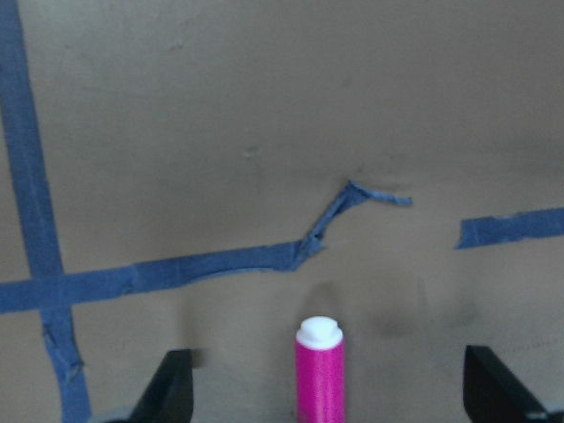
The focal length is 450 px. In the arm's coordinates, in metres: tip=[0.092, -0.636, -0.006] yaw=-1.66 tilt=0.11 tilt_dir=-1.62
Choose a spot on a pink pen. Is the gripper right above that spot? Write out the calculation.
Pink pen: at (320, 375)
Spot straight below the gripper: (326, 362)
Error right in the image ≈ -0.005 m
Error up in the image ≈ 0.004 m
Image right, in the arm's axes = (cos(yaw), sin(yaw)) = (cos(-1.66), sin(-1.66)) = (-0.089, -0.996)
Image up, in the arm's axes = (-sin(yaw), cos(yaw)) = (0.996, -0.089)
Move = error right × image right + error up × image up = -0.005 × (-0.089, -0.996) + 0.004 × (0.996, -0.089) = (0.004, 0.005) m
Target = tip + move = (0.092, -0.636) + (0.004, 0.005) = (0.096, -0.631) m
Length of the move = √(0.004² + 0.005²) = 0.006 m
Lined up (within 0.02 m)? 0.006 < 0.02, so yes
